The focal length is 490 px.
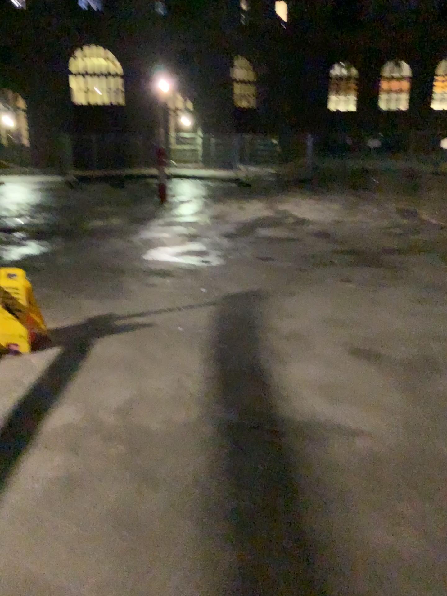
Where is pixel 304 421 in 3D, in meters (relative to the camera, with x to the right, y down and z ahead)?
(0.49, 0.77, 2.93)

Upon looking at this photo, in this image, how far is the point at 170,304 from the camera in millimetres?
4934

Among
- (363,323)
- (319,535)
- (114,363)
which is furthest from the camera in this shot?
(363,323)

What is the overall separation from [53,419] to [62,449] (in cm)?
33

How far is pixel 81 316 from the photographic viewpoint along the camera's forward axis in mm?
4609

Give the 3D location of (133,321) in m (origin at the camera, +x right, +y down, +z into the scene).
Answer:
(-0.82, 0.27, 4.48)

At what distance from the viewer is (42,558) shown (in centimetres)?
203

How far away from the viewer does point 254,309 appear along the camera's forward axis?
4805mm

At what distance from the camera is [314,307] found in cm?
486

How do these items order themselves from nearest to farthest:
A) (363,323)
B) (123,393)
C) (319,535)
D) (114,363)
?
(319,535)
(123,393)
(114,363)
(363,323)

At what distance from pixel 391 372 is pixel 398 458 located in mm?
962

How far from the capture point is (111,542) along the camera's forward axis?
82.7 inches

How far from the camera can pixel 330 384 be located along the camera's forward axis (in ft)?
11.0

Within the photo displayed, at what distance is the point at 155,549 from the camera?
2.06 metres

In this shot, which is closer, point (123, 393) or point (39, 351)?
point (123, 393)

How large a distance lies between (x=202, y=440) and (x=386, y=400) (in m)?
1.21

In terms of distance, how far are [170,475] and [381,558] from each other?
105 cm

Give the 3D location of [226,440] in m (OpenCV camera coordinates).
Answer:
(0.02, 0.83, 2.77)

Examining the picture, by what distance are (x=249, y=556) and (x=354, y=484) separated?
68cm

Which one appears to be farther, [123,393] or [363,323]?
[363,323]

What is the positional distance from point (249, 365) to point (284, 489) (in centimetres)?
130

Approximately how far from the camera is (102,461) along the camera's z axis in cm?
261

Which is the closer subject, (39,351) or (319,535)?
(319,535)
